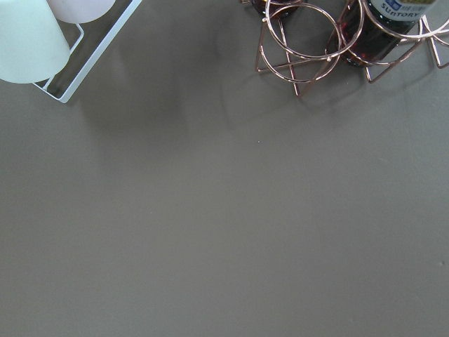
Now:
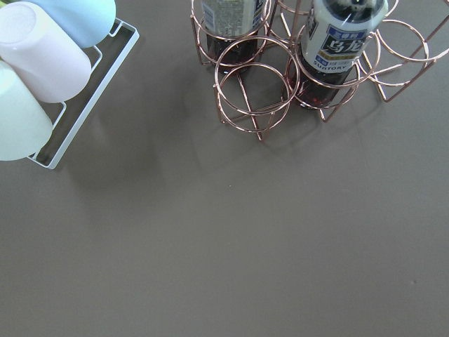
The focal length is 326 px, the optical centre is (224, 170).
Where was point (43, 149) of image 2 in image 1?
[56, 79]
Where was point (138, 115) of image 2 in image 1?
[164, 53]
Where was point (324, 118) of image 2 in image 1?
[370, 78]
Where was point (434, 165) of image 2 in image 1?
out of view
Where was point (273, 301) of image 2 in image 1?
[291, 268]
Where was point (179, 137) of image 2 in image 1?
[207, 83]
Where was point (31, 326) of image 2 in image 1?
[32, 267]
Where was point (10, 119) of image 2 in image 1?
[24, 31]
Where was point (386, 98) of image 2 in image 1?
[441, 64]
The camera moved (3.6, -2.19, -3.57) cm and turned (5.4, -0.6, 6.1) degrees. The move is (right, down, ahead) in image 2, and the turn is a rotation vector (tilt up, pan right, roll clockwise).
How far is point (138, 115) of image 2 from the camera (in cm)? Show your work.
Same point in image 1: (164, 53)
Lens distortion: small
Corrected for the turn = (164, 53) rotated by (-5.4, 0.6, -6.1) degrees = (159, 93)
Disparity in y = 93 - 115 = -22 px
Pixels from centre = 93 - 170 = -77 px
Depth = (focal length * move down - pixels from centre * move ahead) / disparity = (326 * (-2.19) - (-77) * (-3.57)) / (-22) = (-713.94 - 274.89) / (-22) = -988.83 / (-22) = 44.9 cm
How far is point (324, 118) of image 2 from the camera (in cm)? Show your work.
Same point in image 1: (370, 78)
Lens distortion: small
Corrected for the turn = (370, 78) rotated by (-5.4, 0.6, -6.1) degrees = (362, 95)
Disparity in x = 362 - 324 = 38 px
Pixels from centre = 362 - 224 = 138 px
Depth = (focal length * move right - pixels from centre * move ahead) / disparity = (326 * 3.6 - 138 * (-3.57)) / 38 = (1173.6 - (-492.66)) / 38 = 1666.26 / 38 = 43.8 cm
